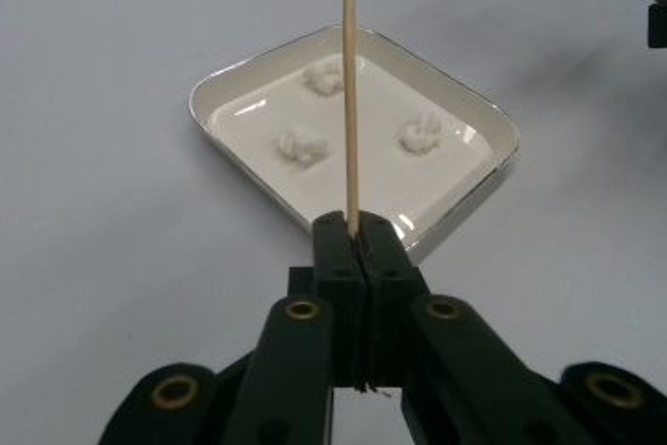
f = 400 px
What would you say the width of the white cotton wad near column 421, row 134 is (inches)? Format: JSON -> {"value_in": 0.9}
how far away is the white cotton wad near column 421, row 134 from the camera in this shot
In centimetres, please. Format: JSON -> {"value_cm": 23.2}
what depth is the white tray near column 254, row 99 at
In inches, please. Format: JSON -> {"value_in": 9.8}
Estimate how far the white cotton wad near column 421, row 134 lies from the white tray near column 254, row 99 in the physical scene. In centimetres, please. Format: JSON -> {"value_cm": 10.3}
